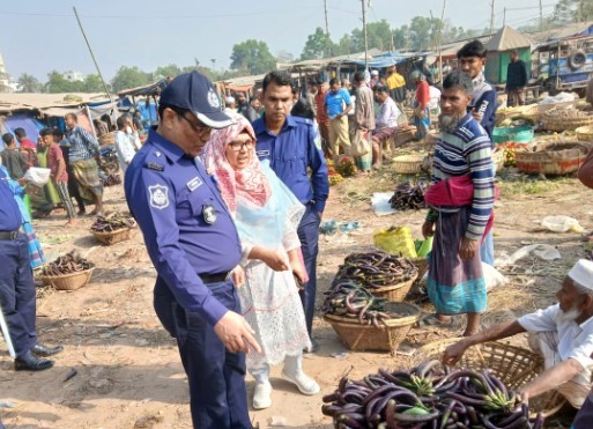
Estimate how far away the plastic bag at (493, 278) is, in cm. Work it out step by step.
Edge pixels: (482, 261), (489, 291)
Actual span ≈ 31.7 cm
Apparent span = sqrt((489 - 482)^2 + (291 - 261)^2) = 31 px
Focal length ≈ 470 px
Depth = focal length * actual span / apparent span = 470 * 31.7 / 31 = 480.6 cm
